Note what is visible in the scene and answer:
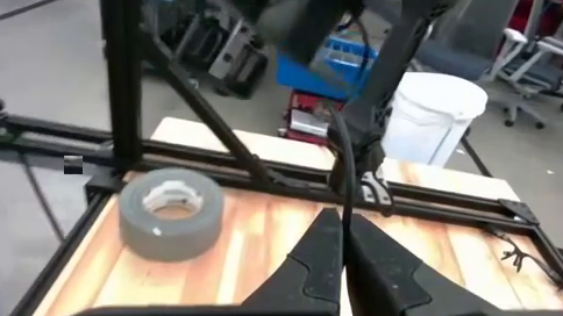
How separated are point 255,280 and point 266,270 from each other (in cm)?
2.4

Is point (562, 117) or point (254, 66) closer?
point (254, 66)

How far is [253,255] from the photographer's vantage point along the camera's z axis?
52.5 centimetres

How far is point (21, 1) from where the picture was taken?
322.8 centimetres

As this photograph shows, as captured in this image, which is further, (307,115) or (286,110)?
(286,110)

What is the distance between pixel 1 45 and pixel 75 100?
85.7 centimetres

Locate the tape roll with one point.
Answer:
[172, 212]

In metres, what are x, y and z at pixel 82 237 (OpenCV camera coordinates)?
(-0.258, 0.104, 0.504)

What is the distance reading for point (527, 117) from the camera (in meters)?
3.380

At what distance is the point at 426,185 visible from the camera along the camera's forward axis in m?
0.733

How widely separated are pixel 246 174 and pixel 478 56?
2.653 meters

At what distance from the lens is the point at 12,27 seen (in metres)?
2.813

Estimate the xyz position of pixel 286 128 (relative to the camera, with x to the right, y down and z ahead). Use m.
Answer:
(0.035, -0.176, 2.246)

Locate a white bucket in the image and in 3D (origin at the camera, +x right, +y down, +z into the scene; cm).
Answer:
(434, 114), at (69.7, -19.9, 166.7)

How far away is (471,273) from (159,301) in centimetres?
45.4

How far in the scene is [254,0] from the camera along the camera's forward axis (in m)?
0.207

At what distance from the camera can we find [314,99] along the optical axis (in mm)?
2133

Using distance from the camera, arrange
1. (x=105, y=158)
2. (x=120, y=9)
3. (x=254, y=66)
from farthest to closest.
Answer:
(x=105, y=158), (x=120, y=9), (x=254, y=66)

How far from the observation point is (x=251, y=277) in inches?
19.51
